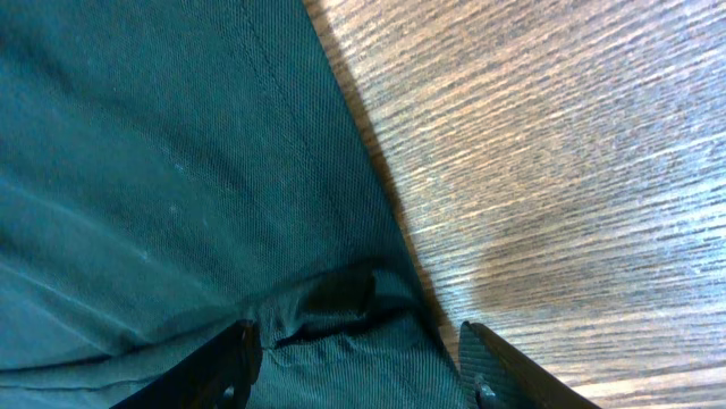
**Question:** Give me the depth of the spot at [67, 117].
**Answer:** 0.132 meters

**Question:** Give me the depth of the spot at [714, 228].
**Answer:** 0.080 meters

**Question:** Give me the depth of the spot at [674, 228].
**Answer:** 0.083 meters

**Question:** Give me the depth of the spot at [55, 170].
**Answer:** 0.144 meters

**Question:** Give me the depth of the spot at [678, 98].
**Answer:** 0.076 meters

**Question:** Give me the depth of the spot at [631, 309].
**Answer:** 0.091 meters

